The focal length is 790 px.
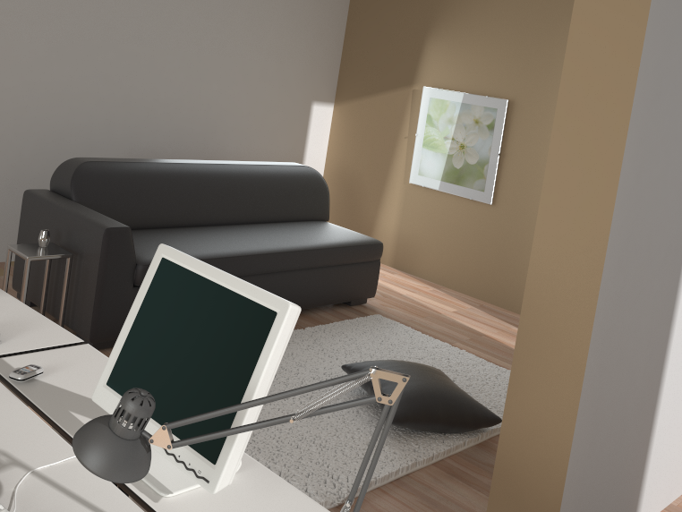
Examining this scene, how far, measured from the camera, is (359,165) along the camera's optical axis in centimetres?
698

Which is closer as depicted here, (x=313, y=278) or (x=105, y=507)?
(x=105, y=507)

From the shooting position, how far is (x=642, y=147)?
250 cm

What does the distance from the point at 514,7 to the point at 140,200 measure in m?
3.15

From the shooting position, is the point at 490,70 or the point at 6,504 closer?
the point at 6,504

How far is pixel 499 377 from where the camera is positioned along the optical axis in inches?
180

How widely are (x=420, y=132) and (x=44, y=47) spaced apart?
2.99 m

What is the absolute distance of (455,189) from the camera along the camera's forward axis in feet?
20.6

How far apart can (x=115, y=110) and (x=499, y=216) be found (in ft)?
9.72

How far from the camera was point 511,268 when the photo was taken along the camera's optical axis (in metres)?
6.02

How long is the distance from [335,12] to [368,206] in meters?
1.76

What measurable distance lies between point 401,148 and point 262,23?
1.57m

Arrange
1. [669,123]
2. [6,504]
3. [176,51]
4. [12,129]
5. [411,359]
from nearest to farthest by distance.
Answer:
[6,504]
[669,123]
[411,359]
[12,129]
[176,51]

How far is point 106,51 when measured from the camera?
536 centimetres

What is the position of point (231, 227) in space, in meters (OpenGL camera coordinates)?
(-0.71, 0.18, -5.14)

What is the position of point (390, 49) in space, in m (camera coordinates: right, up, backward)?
(0.43, 1.77, -6.64)

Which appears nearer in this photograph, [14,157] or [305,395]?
[305,395]

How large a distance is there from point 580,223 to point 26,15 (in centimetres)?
392

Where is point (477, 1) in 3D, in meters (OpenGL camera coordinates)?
(1.08, 2.00, -6.01)

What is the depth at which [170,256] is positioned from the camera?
1859mm

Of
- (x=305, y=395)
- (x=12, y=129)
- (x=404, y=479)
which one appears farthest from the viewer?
(x=12, y=129)

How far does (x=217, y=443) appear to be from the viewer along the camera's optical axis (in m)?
1.62

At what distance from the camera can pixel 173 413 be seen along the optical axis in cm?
171
